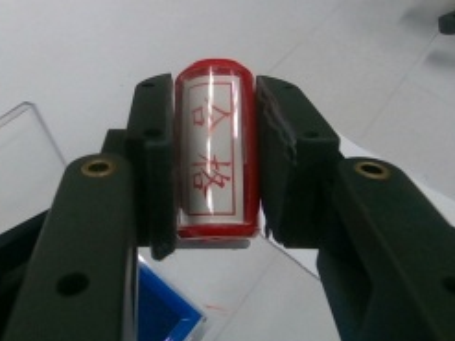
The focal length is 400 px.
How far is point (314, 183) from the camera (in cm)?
8.5
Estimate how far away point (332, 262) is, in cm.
8.0
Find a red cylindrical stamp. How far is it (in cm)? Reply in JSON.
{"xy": [214, 85], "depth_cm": 10.6}
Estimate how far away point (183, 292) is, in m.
0.23
